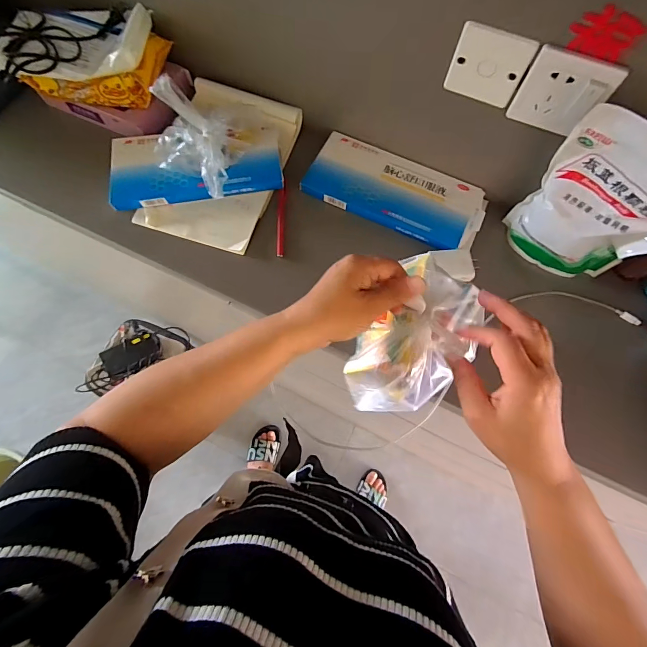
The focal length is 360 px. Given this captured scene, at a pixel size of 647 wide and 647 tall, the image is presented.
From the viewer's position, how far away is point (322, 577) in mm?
244

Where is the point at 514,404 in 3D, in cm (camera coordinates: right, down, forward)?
(14.5, 6.1, 28.3)

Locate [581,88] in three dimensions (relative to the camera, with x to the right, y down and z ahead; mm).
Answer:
(274, -250, 374)

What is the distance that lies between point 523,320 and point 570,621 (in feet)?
0.76

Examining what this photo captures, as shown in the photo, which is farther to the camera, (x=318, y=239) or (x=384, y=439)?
(x=384, y=439)

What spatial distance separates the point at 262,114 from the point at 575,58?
40.1 cm

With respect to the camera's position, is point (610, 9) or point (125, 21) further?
point (125, 21)

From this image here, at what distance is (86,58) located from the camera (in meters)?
0.51

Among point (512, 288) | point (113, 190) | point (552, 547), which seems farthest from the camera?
point (512, 288)

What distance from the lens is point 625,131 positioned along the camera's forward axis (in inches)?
14.23

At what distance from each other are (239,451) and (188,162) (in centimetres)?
100.7

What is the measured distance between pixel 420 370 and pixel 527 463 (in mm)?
112

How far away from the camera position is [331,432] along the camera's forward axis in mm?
1314

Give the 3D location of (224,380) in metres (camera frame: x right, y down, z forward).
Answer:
(-0.083, 0.047, 0.307)

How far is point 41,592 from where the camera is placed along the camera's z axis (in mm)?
180

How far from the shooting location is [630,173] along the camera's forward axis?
0.39 metres

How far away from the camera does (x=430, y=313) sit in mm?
353

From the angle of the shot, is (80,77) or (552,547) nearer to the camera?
(552,547)

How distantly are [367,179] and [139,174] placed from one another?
0.34 metres

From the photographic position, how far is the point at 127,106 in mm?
536

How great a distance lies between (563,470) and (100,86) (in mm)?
730

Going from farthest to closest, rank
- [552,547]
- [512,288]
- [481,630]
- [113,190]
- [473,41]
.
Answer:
[481,630]
[512,288]
[113,190]
[473,41]
[552,547]

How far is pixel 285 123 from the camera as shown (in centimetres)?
56.5
